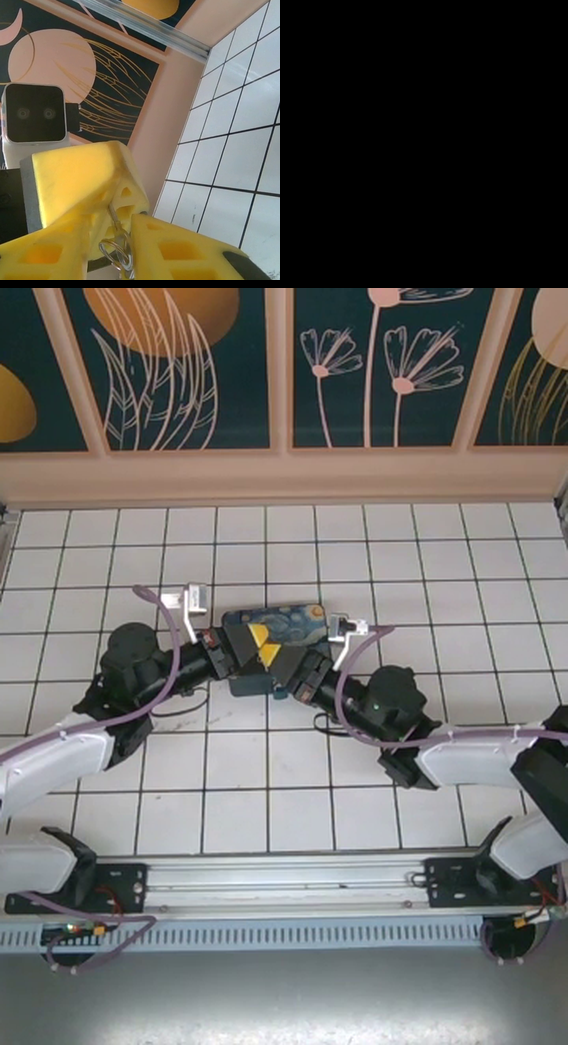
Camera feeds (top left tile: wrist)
[INFO] move to the key located at (115, 217) in tool frame: 0.1 inches right, 0.1 inches up and 0.1 inches forward.
